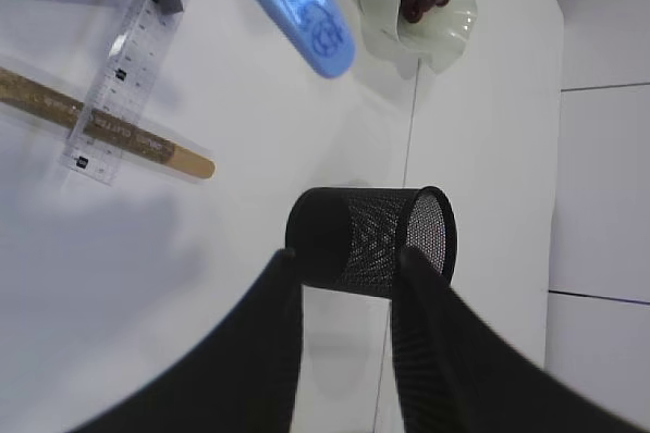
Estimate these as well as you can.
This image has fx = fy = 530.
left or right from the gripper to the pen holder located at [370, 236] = right
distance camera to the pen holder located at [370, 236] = 36.2 centimetres
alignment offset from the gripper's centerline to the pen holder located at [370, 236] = right by 2.0 centimetres, down by 12.9 centimetres
